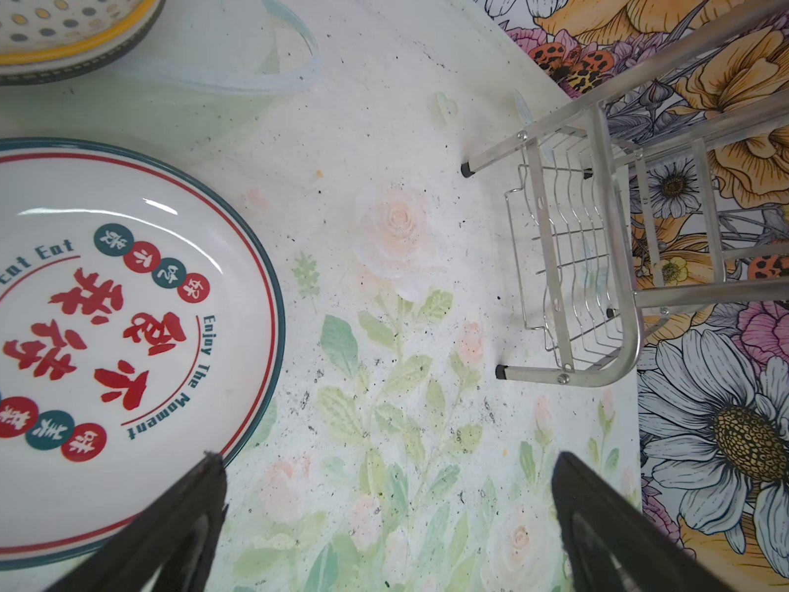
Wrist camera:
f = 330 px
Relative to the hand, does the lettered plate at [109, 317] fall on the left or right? Left
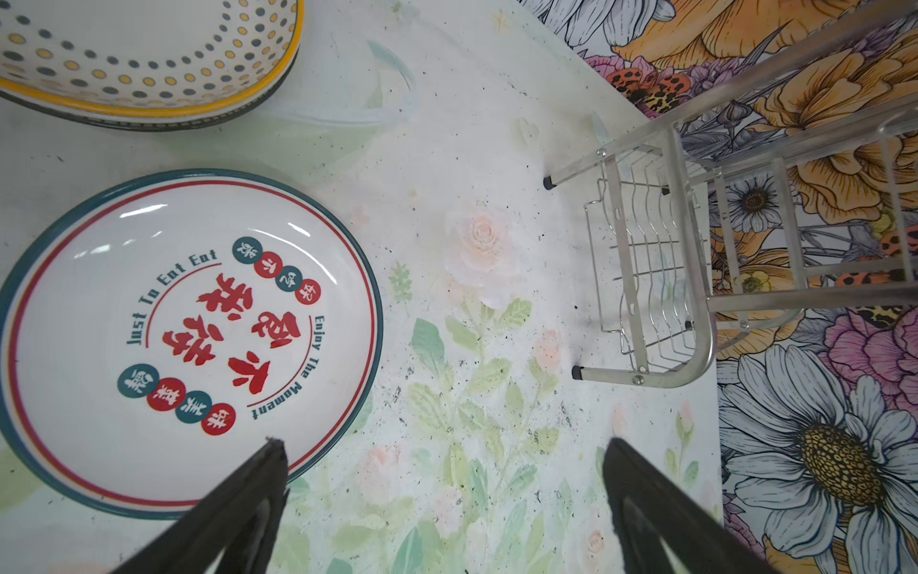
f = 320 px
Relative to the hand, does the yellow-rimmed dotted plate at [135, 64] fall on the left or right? Left
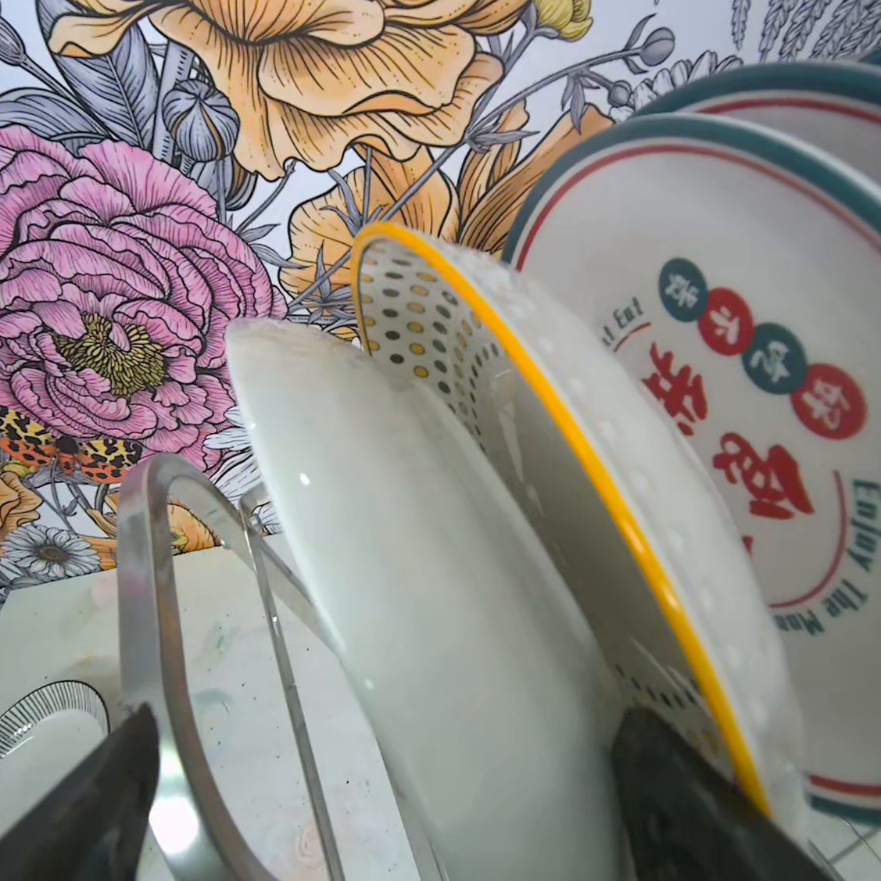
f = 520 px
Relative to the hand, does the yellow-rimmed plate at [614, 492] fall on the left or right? Right
